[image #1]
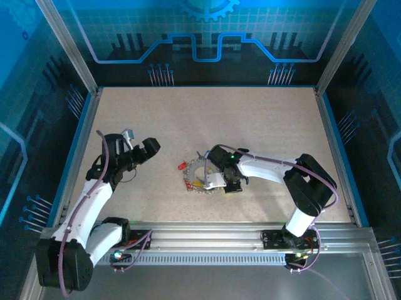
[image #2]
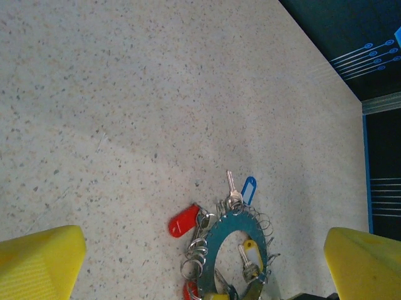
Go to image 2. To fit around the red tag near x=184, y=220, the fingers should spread 0.9 inches.
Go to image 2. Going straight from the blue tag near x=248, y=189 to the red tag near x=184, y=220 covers 5.0 inches.
